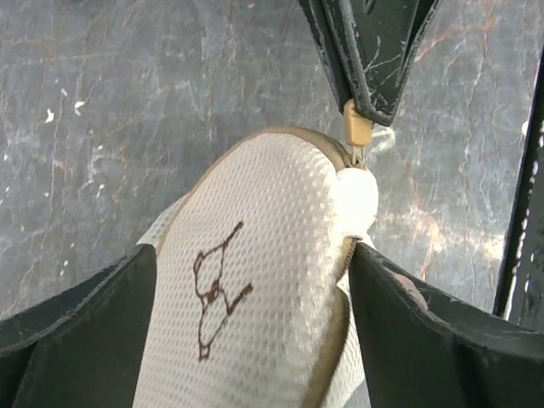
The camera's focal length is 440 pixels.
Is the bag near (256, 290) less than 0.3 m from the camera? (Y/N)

Y

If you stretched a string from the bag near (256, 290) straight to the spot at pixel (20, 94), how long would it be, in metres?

~0.304 m

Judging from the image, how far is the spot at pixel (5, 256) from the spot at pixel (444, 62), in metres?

~0.358 m

